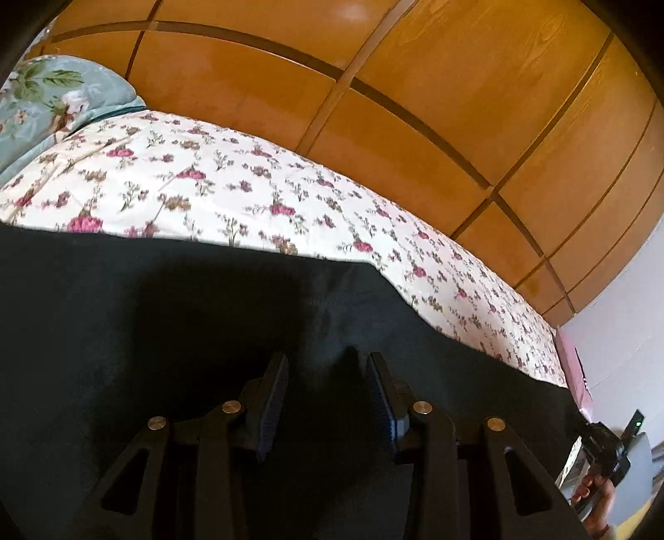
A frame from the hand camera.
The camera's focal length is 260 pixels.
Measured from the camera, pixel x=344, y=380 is 0.13 meters away.
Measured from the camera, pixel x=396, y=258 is 0.29 meters away.
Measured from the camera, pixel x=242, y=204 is 0.21 meters away.
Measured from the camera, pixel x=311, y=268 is 0.17 meters away.
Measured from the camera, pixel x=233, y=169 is 0.24 meters away.
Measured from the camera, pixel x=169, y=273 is 0.12 meters away.
